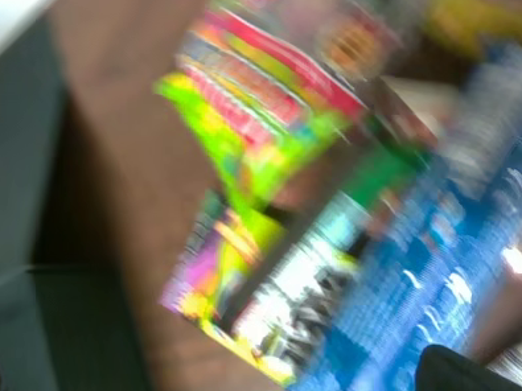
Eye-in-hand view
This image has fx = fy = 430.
Input: side-to-side offset of the blue packet at pixel 432,267 from fingertips
Measure in cm.
Output: right: 8.9
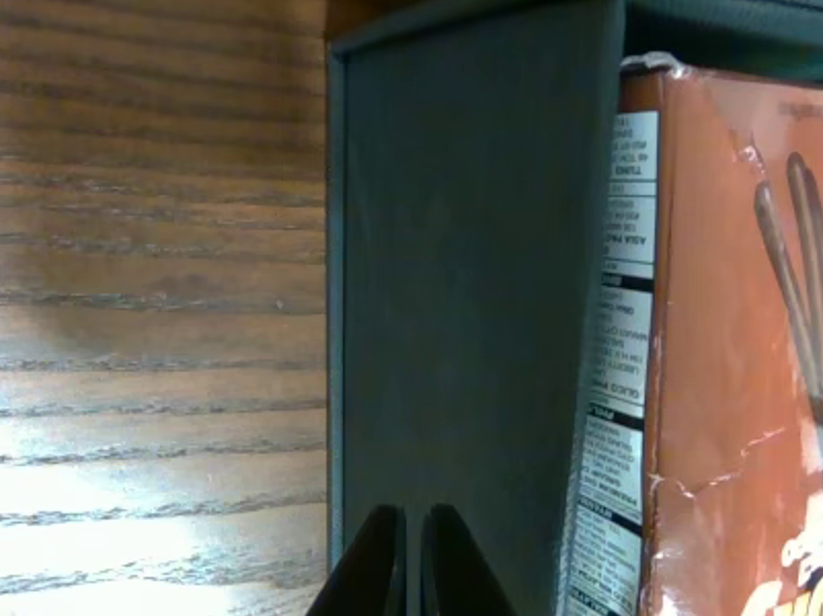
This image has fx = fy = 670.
Input: side-to-side offset of the brown box at pixel 748,432 from fingertips
Measure in cm.
Output: right: 4.4
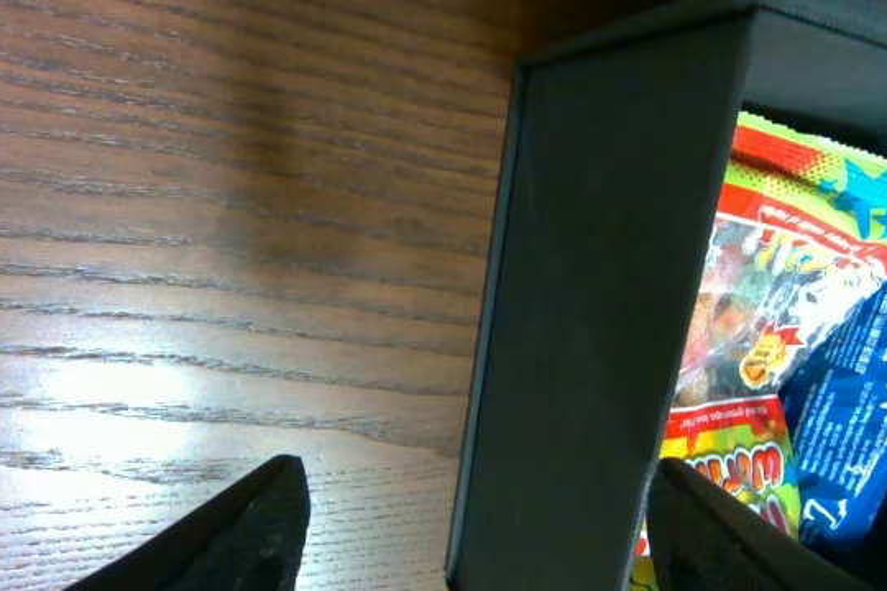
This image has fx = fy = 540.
Input: side-to-side offset of the blue packet at pixel 861,391 from fingertips
Measure in cm.
Output: right: 14.5
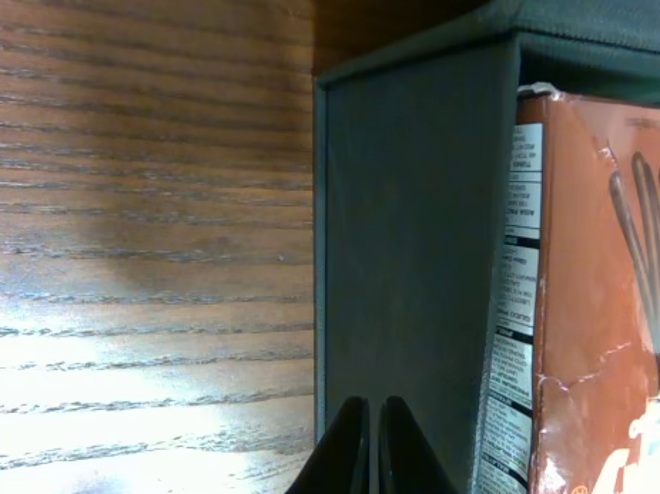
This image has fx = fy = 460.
Input: side-to-side offset of the brown box at pixel 603,353 from fingertips
Measure in cm.
Output: right: 4.3
